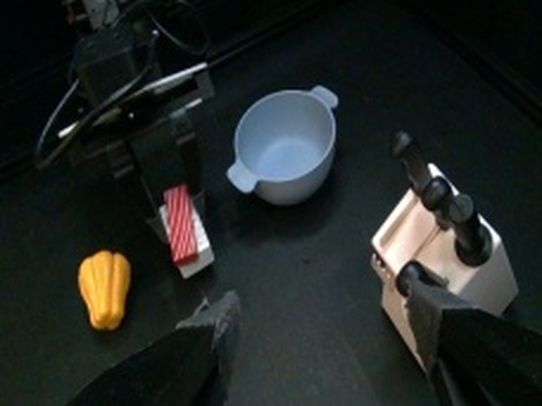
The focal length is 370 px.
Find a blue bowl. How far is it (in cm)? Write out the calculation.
Position in the image: (286, 148)
Opposite edges: (237, 133), (335, 153)
Apparent span = √((335 - 237)² + (153 - 133)²) = 100 px
Real span ≈ 13.2 cm
Depth = focal length × real span / apparent span = 370 × 13.2 / 100 = 48.8 cm
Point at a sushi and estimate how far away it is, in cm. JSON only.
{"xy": [181, 226], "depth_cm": 42.9}
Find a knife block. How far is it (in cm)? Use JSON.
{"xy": [440, 243], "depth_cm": 31.8}
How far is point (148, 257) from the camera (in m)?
0.474
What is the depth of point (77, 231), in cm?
51.9
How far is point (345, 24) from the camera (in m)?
0.664
